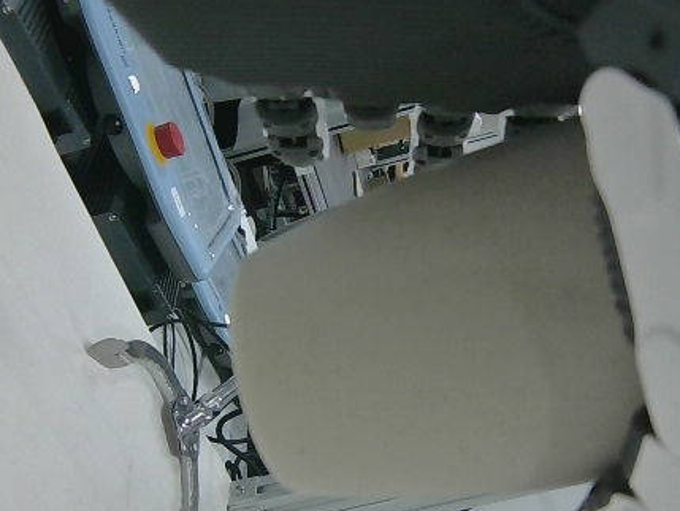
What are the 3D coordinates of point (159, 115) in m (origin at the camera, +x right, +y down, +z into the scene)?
(-0.155, -0.120, 0.641)

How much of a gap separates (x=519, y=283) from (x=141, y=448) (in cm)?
42.9

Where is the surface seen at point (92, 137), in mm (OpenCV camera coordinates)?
(-195, -93, 591)

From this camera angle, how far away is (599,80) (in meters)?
0.076

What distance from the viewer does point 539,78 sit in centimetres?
9.0

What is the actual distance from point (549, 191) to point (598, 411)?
0.033m

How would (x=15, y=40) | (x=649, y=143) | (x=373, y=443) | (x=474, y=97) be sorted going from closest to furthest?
(x=649, y=143) → (x=474, y=97) → (x=373, y=443) → (x=15, y=40)

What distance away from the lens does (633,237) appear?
80 mm

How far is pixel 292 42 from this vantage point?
8.5 cm

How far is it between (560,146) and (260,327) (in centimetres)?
5.6

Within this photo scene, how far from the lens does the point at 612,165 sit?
0.079 meters

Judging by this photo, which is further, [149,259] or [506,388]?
[149,259]

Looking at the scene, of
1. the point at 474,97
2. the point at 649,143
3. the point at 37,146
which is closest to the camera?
the point at 649,143

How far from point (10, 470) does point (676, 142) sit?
0.356 meters

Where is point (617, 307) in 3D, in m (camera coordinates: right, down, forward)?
(0.038, 0.007, 0.100)

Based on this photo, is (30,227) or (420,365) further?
(30,227)

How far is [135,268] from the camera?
2.043 feet

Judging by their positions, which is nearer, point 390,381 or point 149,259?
point 390,381

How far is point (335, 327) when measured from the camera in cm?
11.6

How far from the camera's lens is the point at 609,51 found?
74mm

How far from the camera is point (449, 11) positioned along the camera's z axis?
0.079 meters

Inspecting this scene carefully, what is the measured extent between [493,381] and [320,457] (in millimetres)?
34

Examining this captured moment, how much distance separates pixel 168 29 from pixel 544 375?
0.223ft
